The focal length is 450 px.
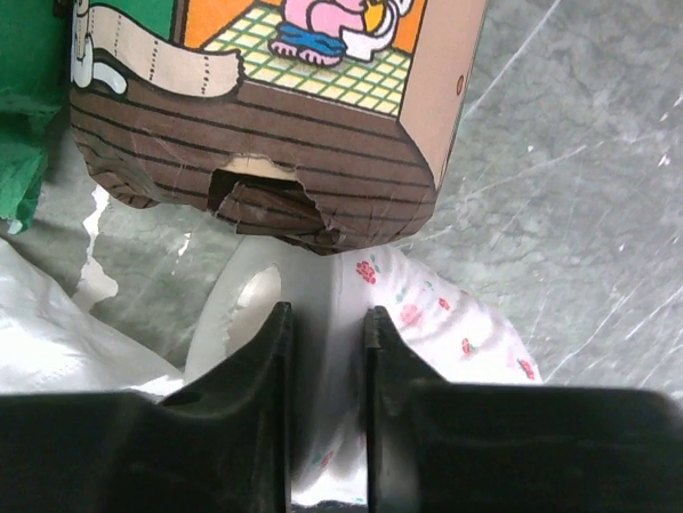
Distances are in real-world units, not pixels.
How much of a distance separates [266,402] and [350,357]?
2.20 inches

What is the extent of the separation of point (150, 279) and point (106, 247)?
0.89 inches

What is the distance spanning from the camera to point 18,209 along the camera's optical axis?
143mm

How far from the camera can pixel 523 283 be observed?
0.986 feet

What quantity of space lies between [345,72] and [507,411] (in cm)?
7.3

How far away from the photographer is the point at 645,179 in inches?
12.28

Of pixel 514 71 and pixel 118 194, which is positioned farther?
pixel 514 71

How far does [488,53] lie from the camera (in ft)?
0.742

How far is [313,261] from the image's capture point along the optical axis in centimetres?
14.7

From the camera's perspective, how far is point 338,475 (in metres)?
0.130

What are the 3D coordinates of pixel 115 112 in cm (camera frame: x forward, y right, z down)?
(9.2, -4.6, -2.9)

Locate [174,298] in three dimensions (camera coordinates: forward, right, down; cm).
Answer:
(20.9, -7.7, 2.0)

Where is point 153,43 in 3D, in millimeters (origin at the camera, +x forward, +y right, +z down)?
(84, -35, -40)

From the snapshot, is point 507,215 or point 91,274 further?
point 507,215

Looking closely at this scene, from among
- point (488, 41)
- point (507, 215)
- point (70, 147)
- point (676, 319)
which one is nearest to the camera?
point (70, 147)

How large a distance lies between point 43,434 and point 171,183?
66mm

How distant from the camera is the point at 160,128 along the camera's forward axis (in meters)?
0.088

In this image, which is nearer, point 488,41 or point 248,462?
point 248,462

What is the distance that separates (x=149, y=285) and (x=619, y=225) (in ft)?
1.026

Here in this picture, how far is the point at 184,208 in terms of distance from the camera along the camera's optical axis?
196 millimetres

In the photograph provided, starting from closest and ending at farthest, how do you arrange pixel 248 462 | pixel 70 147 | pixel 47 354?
pixel 248 462 → pixel 47 354 → pixel 70 147

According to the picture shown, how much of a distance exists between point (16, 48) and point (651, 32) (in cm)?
31.9

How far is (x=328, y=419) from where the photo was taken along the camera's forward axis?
0.413ft
